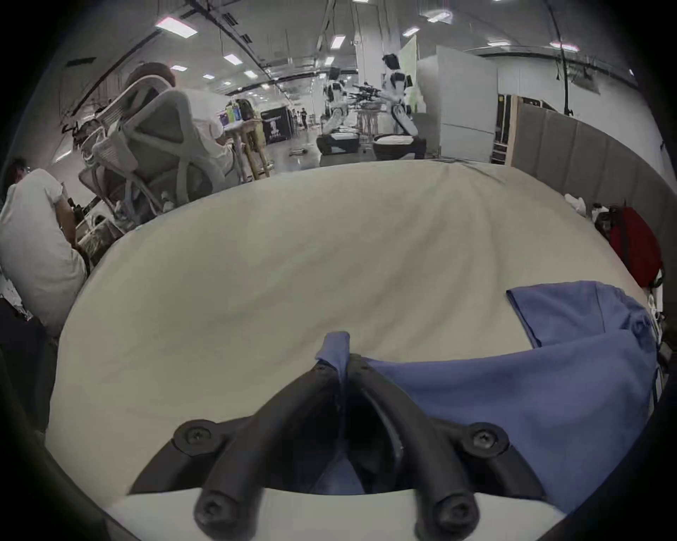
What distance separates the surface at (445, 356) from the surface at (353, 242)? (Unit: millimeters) ~173 millimeters
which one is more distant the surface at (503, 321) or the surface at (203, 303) the surface at (203, 303)
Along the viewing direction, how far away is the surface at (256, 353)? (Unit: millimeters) ~166 millimeters
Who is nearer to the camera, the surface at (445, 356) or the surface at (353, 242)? the surface at (445, 356)
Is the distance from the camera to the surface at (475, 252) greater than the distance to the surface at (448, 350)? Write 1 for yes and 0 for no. 1
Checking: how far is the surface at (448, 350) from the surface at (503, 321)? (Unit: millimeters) ~73 millimeters
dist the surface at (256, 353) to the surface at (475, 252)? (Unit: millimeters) ~278 millimeters
